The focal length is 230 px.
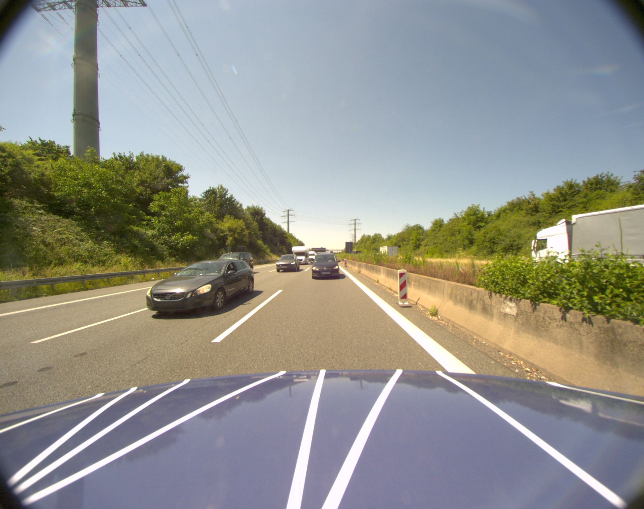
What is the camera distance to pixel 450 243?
48.5m

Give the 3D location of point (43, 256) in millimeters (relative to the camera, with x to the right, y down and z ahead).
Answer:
(-16473, -52, 13317)

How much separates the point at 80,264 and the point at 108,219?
8.92 metres

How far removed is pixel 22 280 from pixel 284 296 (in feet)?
38.9

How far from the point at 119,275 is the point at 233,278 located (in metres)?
11.9

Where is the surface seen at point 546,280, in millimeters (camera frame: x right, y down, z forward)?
(3032, 315, 3068)

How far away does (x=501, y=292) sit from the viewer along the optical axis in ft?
12.0

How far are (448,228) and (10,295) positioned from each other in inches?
2318

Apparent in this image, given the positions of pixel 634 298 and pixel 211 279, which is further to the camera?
pixel 211 279

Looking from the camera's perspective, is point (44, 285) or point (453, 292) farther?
point (44, 285)

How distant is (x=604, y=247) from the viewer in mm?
12056

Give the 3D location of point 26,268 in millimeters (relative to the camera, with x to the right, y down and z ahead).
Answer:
(-15325, 609, 11685)

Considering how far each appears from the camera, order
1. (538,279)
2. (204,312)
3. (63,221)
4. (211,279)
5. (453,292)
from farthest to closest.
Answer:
(63,221) > (211,279) > (204,312) > (453,292) > (538,279)

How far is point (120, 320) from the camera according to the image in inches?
243

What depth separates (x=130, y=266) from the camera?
1538cm

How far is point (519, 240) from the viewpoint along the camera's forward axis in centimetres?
2932

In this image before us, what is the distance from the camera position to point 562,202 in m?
27.8

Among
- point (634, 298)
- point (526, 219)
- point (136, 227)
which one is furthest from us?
point (526, 219)

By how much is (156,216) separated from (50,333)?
2918 centimetres

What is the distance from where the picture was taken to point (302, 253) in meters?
41.2

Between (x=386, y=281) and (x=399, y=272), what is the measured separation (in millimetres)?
1213

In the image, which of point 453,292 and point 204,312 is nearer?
point 453,292

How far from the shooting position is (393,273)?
9315 mm
